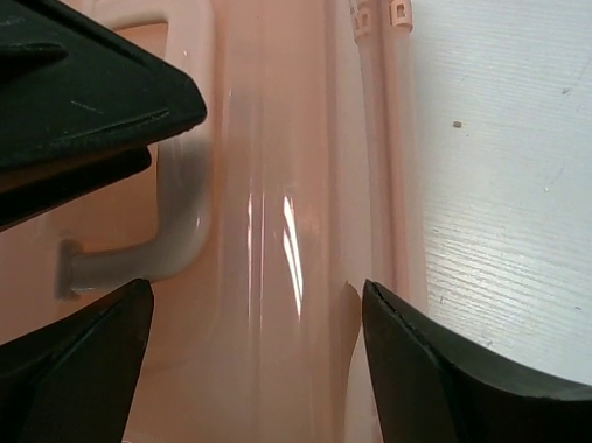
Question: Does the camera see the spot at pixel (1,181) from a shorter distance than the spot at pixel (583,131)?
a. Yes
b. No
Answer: a. Yes

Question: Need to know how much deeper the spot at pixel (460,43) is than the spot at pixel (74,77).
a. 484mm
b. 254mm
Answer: b. 254mm

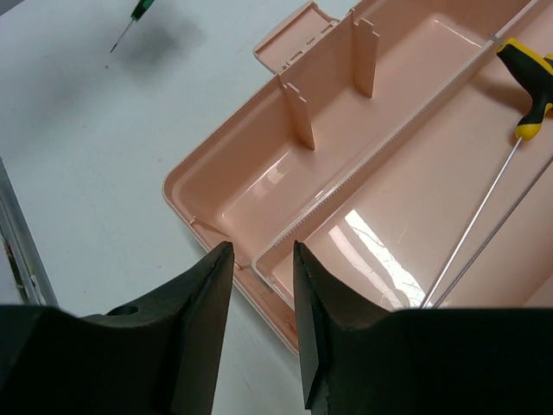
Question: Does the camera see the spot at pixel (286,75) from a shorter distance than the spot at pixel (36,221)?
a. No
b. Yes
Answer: b. Yes

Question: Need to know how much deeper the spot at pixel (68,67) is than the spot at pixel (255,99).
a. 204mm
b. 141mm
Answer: a. 204mm

